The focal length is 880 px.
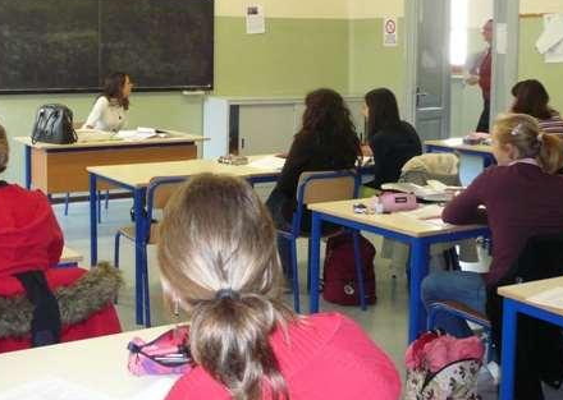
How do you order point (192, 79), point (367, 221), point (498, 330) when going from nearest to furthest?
point (498, 330) → point (367, 221) → point (192, 79)

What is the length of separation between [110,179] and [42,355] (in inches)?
113

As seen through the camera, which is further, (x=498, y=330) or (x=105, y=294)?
(x=498, y=330)

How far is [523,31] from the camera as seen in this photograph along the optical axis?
7.61 meters

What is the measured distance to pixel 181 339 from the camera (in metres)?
2.07

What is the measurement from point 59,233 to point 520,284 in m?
1.50

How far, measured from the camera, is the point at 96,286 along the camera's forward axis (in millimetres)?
2502

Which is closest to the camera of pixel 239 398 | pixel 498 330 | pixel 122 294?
pixel 239 398

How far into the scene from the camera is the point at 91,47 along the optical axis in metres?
7.82

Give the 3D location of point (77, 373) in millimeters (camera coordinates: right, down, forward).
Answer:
(-479, 408, 2056)

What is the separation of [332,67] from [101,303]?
7241 millimetres

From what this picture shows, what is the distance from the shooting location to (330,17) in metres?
9.36

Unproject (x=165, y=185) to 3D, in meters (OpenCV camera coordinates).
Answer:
(-0.63, -0.08, 4.73)

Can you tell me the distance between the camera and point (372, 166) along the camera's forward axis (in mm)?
5327

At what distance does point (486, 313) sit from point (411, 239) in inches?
20.5

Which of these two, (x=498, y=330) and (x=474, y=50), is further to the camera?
(x=474, y=50)

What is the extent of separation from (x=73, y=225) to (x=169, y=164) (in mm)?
1813

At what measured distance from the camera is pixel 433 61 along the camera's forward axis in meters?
8.91

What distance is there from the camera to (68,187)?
6.22 metres

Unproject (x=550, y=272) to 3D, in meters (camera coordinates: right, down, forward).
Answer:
(0.90, 0.24, 3.10)

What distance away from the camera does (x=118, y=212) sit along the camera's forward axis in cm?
750

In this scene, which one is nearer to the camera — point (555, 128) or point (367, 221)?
point (367, 221)

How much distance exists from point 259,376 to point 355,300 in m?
3.87
